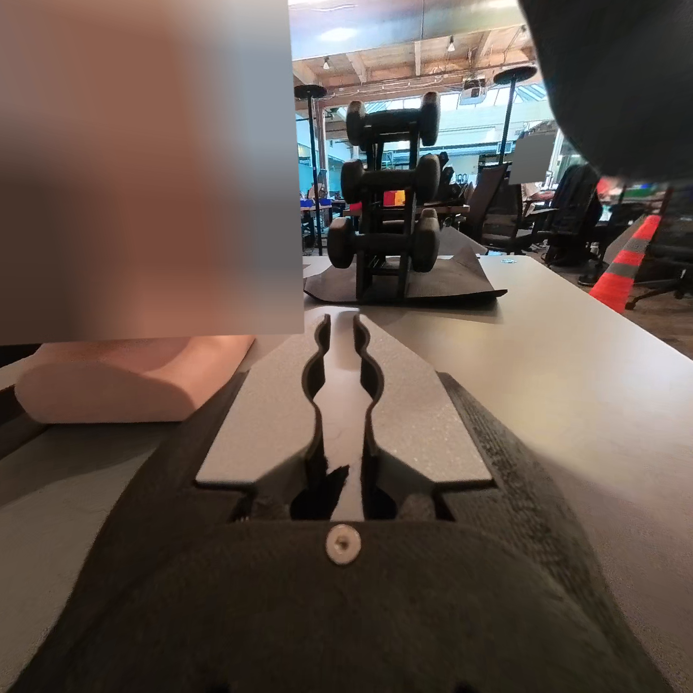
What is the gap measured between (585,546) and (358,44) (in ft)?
16.172

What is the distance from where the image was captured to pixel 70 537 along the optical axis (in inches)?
6.52

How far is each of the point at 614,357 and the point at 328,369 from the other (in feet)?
0.993

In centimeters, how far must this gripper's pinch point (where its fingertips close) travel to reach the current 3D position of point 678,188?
299.1

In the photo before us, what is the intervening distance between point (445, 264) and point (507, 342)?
1.287 ft

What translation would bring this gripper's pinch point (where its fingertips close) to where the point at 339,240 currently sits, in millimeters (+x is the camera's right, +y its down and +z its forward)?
(-12, -155, 315)

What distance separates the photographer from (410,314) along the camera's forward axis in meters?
0.444

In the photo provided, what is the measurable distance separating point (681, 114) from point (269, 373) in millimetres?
193

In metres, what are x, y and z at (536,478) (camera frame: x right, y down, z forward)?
(0.042, 0.029, 0.065)

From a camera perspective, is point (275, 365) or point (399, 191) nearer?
point (275, 365)

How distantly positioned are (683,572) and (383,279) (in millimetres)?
517

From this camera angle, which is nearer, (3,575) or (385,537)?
(385,537)

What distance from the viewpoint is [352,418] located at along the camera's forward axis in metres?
0.243

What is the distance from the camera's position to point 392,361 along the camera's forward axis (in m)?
0.101

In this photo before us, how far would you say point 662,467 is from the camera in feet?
0.618

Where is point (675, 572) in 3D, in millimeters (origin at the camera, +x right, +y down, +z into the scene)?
(156, 108, 138)

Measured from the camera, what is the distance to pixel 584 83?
13.7 centimetres

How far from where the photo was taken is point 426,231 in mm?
432

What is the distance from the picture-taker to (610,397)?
0.253m

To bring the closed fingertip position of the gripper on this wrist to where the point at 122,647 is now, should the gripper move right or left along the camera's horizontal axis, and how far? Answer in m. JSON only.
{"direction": "left", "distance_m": 0.031}

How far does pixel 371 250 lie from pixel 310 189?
5.064 metres

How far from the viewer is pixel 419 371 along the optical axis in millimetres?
97

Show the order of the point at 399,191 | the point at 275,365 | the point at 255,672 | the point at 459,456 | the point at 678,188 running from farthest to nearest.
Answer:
the point at 678,188 > the point at 399,191 > the point at 275,365 > the point at 459,456 > the point at 255,672

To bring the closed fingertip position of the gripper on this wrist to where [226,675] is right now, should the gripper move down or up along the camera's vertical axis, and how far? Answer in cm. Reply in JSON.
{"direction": "down", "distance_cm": 5.8}

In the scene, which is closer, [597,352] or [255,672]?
[255,672]

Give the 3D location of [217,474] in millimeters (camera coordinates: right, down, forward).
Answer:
(-29, 29, 65)

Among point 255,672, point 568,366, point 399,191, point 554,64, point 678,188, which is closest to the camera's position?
point 255,672
